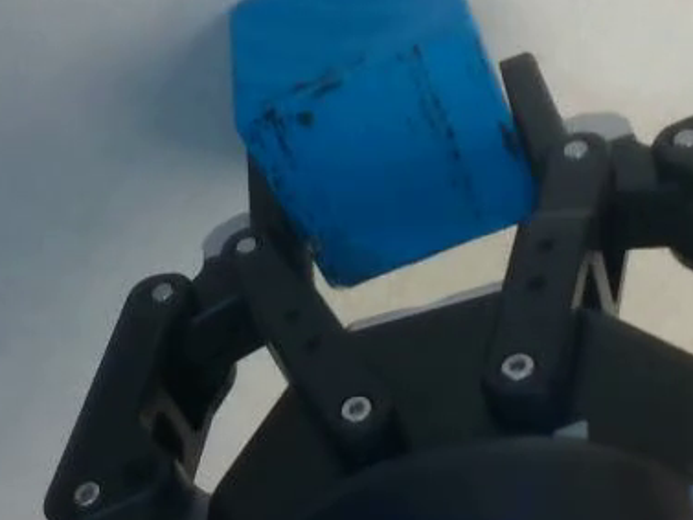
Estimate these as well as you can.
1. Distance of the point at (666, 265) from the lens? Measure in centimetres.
It's roughly 32.3 centimetres from the lens.
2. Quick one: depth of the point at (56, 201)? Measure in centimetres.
It's about 28.9 centimetres away.
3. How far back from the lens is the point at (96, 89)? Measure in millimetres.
That's 270 millimetres.
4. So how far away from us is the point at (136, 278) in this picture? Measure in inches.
I'd say 12.1 inches.
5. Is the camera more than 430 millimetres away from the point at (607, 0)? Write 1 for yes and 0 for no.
0
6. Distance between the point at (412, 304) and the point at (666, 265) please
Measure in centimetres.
Straight line: 7.1 centimetres.
